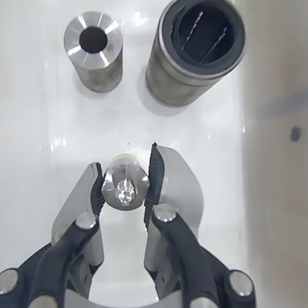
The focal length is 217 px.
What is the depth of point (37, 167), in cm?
18.8
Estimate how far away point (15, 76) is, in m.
0.182
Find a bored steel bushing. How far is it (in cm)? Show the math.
Pixel: (93, 52)
Edges: (66, 52), (122, 52)
Span in pixels = 122 - 66 = 56 px
Real span ≈ 3.6 cm
Distance = focal length · real span / span in pixels = 217 · 3.6 / 56 = 14.0 cm
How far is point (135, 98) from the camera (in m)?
0.189
